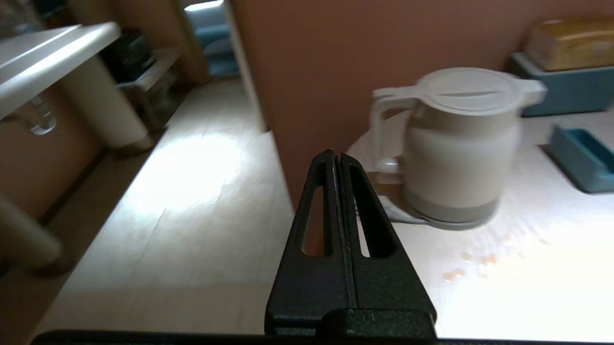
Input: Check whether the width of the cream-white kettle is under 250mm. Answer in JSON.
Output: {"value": true}
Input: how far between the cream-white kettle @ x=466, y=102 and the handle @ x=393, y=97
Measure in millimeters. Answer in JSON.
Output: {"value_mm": 86}
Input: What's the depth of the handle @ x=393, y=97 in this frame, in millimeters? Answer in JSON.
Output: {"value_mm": 410}
